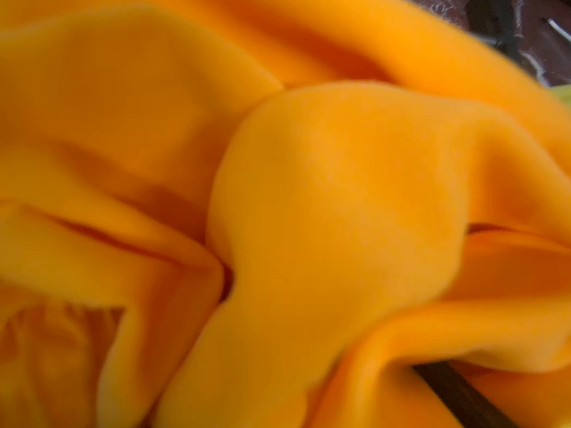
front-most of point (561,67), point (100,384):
Point (100,384).
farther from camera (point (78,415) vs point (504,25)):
Point (504,25).
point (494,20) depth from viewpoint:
270 mm.
